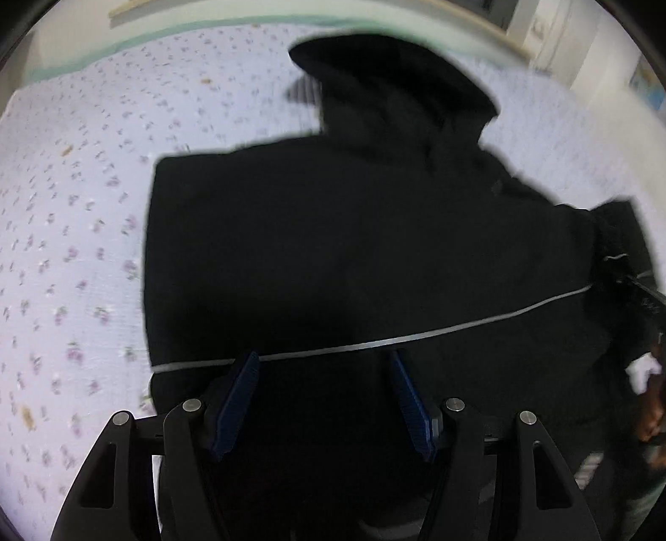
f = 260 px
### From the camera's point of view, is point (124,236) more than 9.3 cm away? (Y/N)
Y

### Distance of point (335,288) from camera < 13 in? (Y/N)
Y

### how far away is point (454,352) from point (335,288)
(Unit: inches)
3.1 in

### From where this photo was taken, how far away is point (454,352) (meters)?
0.136 m

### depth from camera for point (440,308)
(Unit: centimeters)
14.8 cm

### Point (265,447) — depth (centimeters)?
9.0 cm

